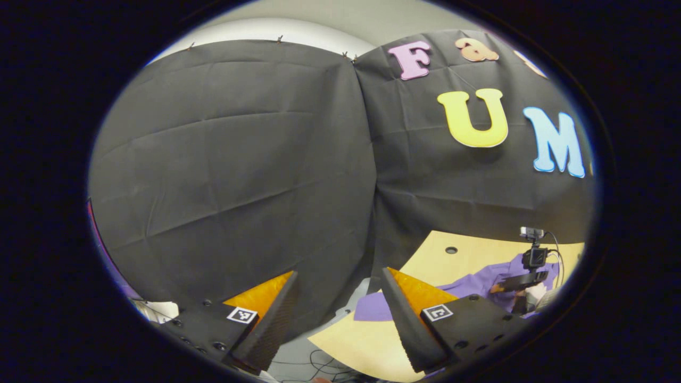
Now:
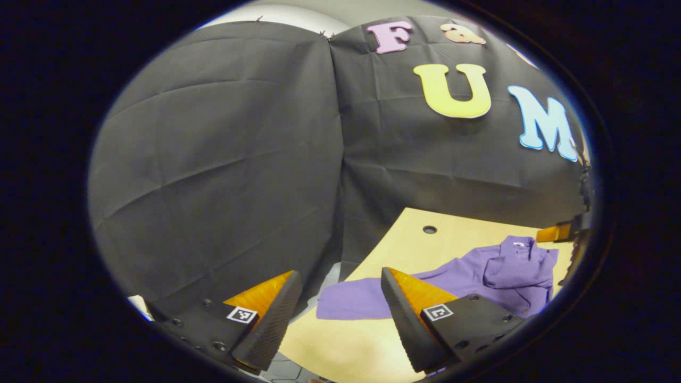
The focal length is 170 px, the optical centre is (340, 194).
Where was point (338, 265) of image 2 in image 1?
[367, 280]
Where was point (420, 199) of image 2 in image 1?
[444, 223]
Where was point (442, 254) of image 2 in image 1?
[459, 271]
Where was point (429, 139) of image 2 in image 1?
[453, 168]
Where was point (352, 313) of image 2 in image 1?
[383, 316]
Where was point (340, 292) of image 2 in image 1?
[375, 301]
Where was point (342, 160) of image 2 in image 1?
[376, 187]
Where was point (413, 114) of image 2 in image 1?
[439, 145]
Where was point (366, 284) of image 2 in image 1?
hidden
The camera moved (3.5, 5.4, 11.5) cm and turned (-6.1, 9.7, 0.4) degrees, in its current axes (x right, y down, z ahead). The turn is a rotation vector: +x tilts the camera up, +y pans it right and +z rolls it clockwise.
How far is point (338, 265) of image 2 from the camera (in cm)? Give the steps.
Same point in image 1: (367, 280)
Lens distortion: too large to triangulate
Depth ~ 124.7 cm
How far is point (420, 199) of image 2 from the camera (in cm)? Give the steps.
Same point in image 1: (444, 223)
Lens distortion: too large to triangulate
Depth ~ 76.4 cm
